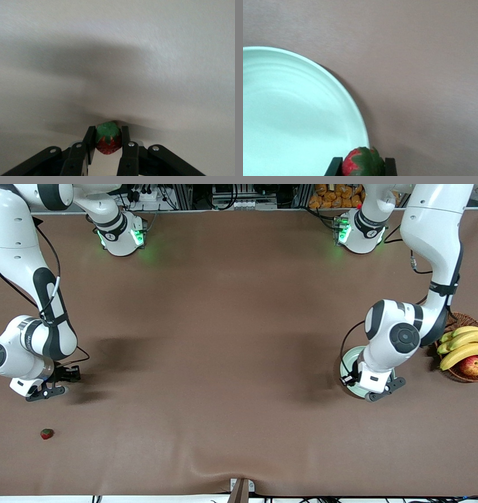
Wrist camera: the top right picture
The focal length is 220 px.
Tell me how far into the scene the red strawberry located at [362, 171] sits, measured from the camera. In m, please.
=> 0.135 m
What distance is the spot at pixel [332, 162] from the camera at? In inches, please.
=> 5.9 in
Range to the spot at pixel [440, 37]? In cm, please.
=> 21.7 cm
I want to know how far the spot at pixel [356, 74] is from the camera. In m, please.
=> 0.224 m
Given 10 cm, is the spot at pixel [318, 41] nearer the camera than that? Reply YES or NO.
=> NO
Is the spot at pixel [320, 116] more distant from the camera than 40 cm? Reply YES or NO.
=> NO
